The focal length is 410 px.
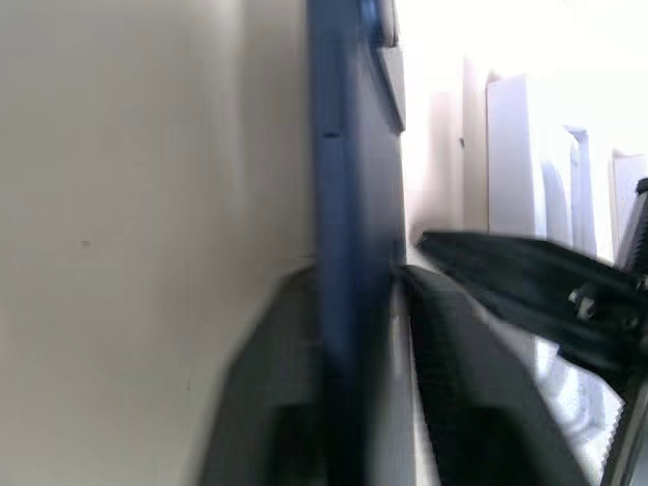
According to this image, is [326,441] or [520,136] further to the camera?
[520,136]

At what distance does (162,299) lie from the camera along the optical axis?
0.287 feet

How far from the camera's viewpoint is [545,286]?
133 mm

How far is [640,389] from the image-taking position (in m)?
0.120

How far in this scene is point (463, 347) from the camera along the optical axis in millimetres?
65

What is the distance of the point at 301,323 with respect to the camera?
0.232 ft

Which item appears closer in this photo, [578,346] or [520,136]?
[578,346]

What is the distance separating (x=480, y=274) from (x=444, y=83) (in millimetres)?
90

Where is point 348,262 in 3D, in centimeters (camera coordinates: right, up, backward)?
(0.4, -0.3, -6.5)

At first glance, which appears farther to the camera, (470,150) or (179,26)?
(470,150)

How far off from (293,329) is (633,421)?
0.115 meters

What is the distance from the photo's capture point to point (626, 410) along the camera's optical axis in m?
0.121

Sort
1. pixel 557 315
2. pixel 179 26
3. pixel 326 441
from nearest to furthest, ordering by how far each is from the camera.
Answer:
pixel 326 441 < pixel 179 26 < pixel 557 315

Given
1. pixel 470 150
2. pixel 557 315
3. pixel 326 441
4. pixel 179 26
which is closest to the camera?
pixel 326 441

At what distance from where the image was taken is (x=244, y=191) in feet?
0.335

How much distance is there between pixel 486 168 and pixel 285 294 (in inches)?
6.11

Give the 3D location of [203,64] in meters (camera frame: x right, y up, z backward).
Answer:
(-0.030, 0.044, -0.100)

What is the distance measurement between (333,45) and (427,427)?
68mm

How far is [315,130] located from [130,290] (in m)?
0.052

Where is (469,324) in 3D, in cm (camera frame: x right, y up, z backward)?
(2.5, -1.4, -7.0)

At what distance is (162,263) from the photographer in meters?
0.089

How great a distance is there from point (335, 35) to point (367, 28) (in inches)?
0.59

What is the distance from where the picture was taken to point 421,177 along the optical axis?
161mm
